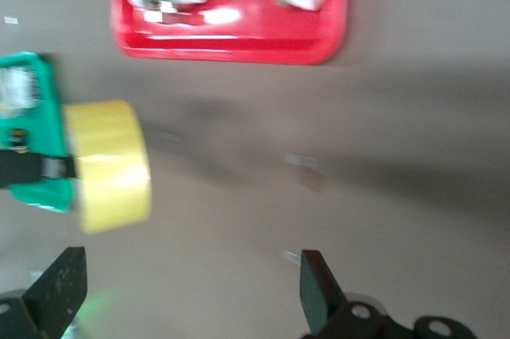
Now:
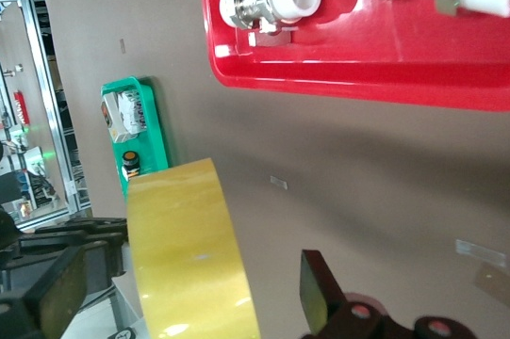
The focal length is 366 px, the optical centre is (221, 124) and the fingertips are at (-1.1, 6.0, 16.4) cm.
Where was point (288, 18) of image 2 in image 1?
[185, 3]
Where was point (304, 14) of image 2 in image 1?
[197, 1]
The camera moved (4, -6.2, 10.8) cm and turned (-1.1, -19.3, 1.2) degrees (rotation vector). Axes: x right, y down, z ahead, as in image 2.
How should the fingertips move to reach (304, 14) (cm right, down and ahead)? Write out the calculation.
In image 1: (197, 1)
Lens distortion: small
Without the rotation = (197, 1) rotated by (1.1, 19.3, -1.2) degrees = (320, -12)
Disparity in y = -12 − 14 = -26 px
Pixels from centre = -12 − 124 = -136 px
Depth = (focal length × move down − pixels from centre × move ahead) ÷ disparity = (366 × (-6.2) − (-136) × 10.8) ÷ (-26) = (-2269.2 − (-1468.8)) ÷ (-26) = -800.4 ÷ (-26) = 30.8 cm
Right of the camera = (x − centre x) × depth ÷ focal length = (304 − 221) × 30.8 ÷ 366 = 7.0 cm
Down from the camera = (y − centre y) × depth ÷ focal length = (14 − 124) × 30.8 ÷ 366 = -9.3 cm
From the fingertips = (right, down, depth) − fingertips = (7.0, -9.3, 30.8) − (-1.1, 6.0, 16.4) = (8.1, -15.3, 14.4) cm
Would closing now pinch that exact spot? no
